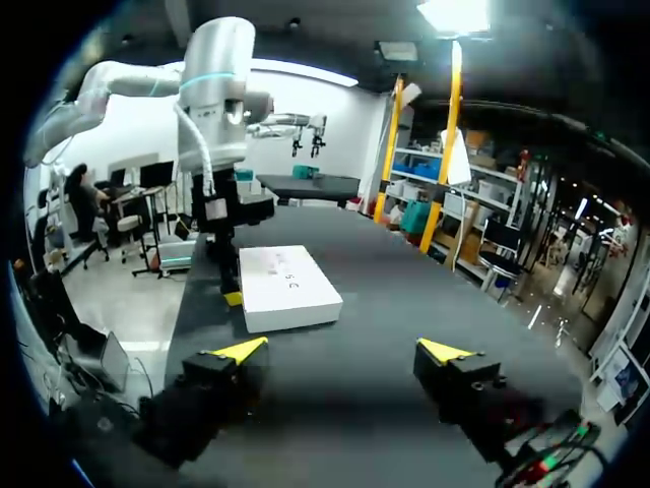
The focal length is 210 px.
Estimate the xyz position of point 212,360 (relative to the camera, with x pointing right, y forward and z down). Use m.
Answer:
(-0.051, 0.068, 0.040)

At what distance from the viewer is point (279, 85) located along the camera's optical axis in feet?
7.856

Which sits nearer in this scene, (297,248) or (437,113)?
(297,248)

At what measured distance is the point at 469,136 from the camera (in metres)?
2.105

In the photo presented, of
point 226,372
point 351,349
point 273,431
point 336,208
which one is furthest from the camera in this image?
point 336,208

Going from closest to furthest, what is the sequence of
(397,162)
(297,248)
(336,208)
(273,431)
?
(273,431) → (297,248) → (336,208) → (397,162)

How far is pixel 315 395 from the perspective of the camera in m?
0.205

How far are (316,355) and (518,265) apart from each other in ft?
5.526

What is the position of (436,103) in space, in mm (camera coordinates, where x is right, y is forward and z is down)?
(1609, 2556, -2634)

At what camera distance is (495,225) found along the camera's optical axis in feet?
4.263

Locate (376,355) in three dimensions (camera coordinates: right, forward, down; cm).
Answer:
(5.1, 27.6, 13.2)

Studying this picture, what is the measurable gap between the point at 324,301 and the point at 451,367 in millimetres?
241

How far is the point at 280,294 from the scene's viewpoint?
0.970 ft

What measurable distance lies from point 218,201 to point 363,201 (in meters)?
3.857

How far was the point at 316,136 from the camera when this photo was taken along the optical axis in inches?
58.40

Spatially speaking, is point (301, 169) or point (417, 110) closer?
point (301, 169)

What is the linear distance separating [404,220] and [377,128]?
1910 mm

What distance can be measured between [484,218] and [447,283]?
7.618 feet

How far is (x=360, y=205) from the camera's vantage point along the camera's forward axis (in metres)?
3.931

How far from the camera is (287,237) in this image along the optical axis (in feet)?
2.003

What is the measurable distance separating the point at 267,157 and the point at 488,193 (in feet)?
10.050

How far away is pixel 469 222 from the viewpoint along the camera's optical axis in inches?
85.90

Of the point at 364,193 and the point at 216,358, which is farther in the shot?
the point at 364,193
